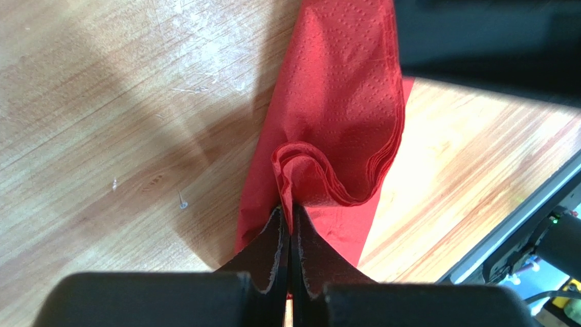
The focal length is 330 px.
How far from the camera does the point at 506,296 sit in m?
0.032

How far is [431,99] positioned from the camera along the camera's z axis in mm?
178

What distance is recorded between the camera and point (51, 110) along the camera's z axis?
90 millimetres

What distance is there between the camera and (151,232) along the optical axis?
124 millimetres

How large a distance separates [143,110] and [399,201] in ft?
0.535

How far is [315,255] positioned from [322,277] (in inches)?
0.60

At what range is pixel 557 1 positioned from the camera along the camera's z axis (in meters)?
0.075

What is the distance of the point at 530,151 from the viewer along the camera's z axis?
11.45 inches

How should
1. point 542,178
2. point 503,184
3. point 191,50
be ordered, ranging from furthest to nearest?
point 542,178 → point 503,184 → point 191,50

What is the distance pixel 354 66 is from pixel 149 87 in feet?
0.214

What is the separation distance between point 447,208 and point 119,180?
23.1 centimetres

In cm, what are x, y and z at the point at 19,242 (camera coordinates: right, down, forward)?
(-8.4, 2.4, 10.1)

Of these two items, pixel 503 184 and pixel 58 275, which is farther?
pixel 503 184

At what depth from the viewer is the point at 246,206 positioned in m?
0.134

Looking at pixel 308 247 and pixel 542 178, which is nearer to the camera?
pixel 308 247

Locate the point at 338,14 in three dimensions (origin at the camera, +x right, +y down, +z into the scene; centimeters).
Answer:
(1.5, -4.7, 10.4)

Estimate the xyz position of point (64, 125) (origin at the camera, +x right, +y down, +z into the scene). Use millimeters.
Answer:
(-64, -11, 93)

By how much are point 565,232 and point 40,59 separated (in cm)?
48.1

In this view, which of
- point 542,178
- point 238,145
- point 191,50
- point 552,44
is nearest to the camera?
point 552,44

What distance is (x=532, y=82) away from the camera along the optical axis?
3.32 inches

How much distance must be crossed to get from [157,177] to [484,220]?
307mm

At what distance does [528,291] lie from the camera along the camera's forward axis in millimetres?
467

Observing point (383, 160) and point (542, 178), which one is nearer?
point (383, 160)
